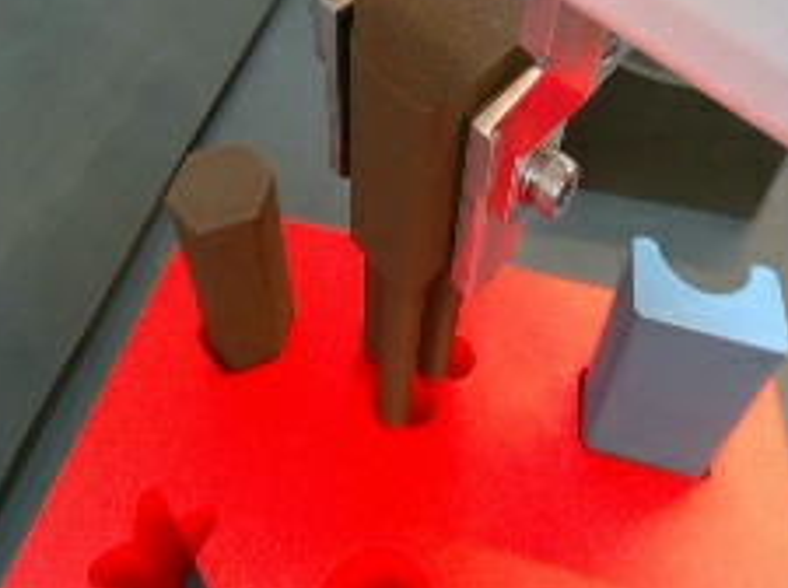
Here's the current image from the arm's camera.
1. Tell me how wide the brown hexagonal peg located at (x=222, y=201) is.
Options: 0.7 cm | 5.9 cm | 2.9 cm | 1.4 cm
2.9 cm
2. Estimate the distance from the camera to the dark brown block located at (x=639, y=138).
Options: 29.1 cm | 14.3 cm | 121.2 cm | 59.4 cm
29.1 cm
